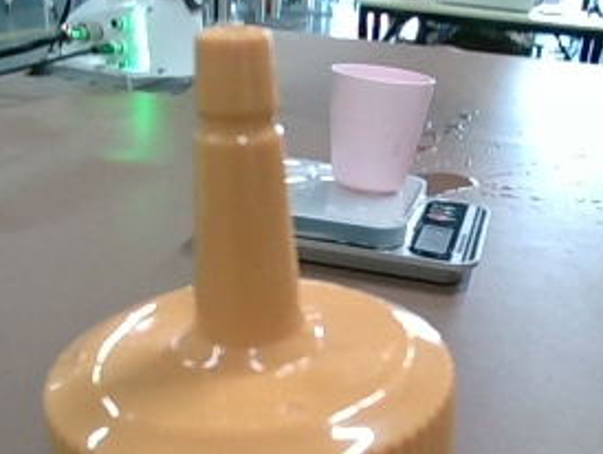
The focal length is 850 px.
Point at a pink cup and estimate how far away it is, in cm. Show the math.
Location: (379, 102)
Opposite edges: (331, 124), (421, 134)
Span in pixels = sqrt((421 - 331)^2 + (134 - 124)^2) = 91 px
Physical span: about 6.6 cm
Distance from the camera = focal length * physical span / span in pixels = 850 * 6.6 / 91 = 61.6 cm
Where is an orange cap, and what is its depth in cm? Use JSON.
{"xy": [251, 426], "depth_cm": 8.7}
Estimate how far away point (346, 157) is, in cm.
62.9
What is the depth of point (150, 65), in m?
1.143
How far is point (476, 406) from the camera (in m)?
0.440
